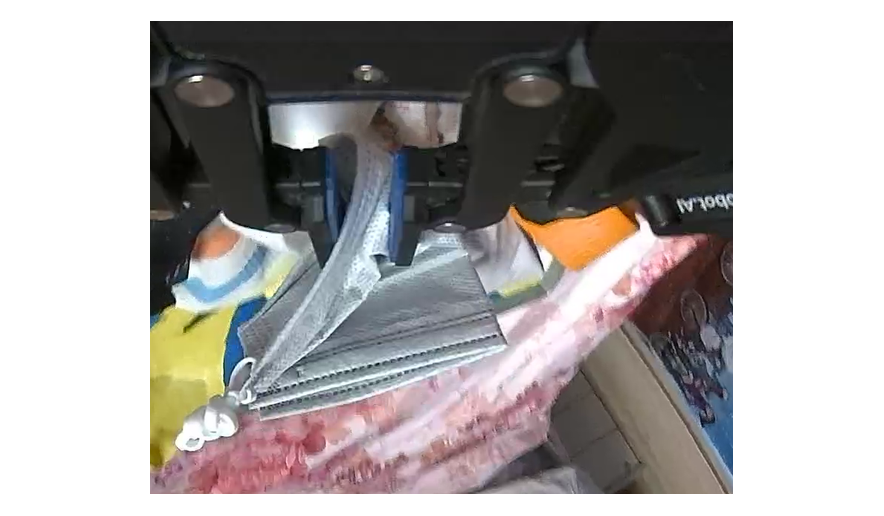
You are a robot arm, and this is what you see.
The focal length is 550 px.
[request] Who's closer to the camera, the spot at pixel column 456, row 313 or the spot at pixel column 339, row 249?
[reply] The spot at pixel column 339, row 249.
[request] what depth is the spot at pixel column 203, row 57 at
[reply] About 5.7 centimetres.
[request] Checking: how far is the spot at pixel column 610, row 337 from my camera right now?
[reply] About 147.3 centimetres.
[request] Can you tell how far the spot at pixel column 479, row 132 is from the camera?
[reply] About 7.3 centimetres.
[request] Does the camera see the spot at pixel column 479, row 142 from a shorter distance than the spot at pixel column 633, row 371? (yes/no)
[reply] Yes.
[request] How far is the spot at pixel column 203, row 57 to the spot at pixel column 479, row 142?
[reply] About 3.7 centimetres.
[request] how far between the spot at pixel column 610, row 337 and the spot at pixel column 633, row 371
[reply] About 11.4 centimetres.
